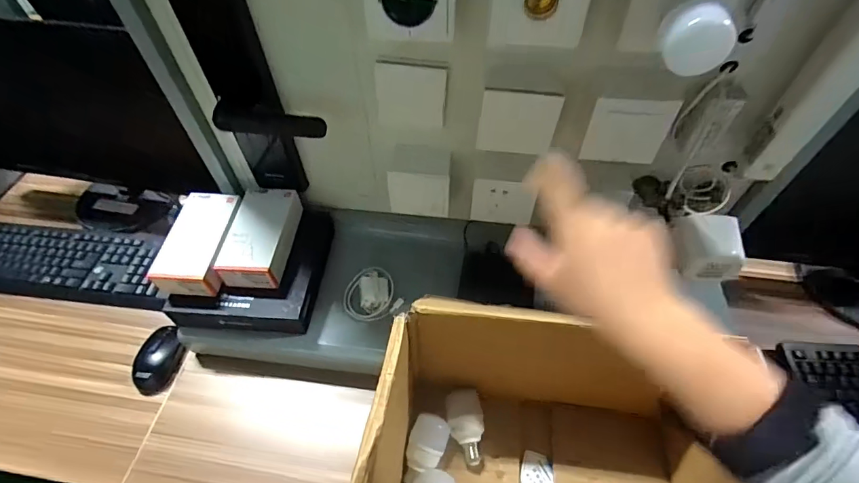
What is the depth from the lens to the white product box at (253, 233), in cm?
65.9
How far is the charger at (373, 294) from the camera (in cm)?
65.9
